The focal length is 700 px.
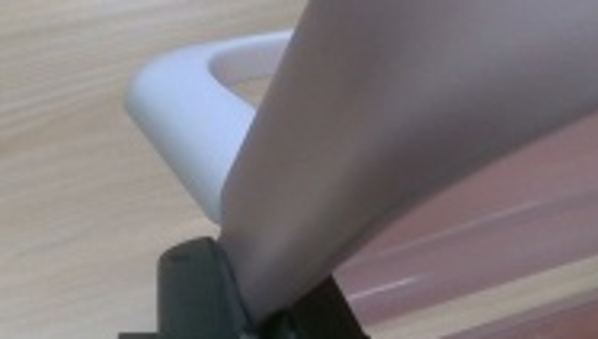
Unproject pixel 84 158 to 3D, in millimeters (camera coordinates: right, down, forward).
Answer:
(-106, -6, 336)

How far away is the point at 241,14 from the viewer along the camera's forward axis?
0.402m

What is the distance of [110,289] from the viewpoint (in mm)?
308

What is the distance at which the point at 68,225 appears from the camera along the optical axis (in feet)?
1.041

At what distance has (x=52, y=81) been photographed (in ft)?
1.155

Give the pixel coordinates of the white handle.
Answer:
[193, 110]

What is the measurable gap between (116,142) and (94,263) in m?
0.067

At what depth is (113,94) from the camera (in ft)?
1.175

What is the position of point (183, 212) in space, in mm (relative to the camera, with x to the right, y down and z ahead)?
(-57, 21, 336)

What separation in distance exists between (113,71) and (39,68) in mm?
38

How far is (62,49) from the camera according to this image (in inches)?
14.27

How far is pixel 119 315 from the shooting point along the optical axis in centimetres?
30.3

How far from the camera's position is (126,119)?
0.353m
